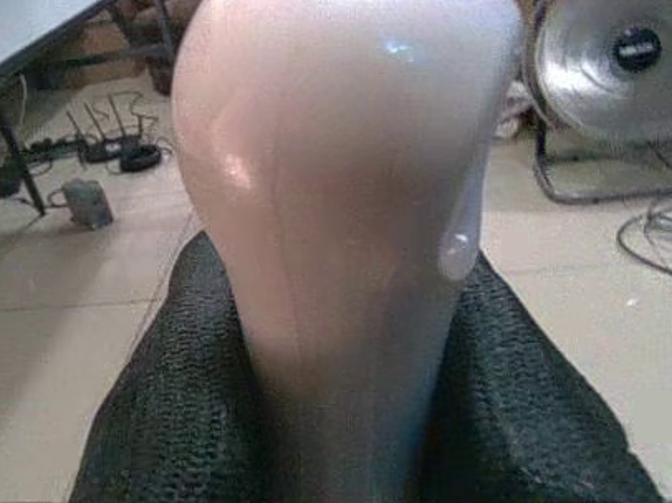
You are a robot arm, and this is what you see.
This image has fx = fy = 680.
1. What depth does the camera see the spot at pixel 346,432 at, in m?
0.067 m.
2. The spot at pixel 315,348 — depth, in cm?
6.0 cm.
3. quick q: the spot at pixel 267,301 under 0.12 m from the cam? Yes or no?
Yes.
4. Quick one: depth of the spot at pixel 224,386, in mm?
65 mm.
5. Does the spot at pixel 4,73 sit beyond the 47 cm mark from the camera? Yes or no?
Yes.
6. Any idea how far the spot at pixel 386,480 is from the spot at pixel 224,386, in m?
0.022 m.
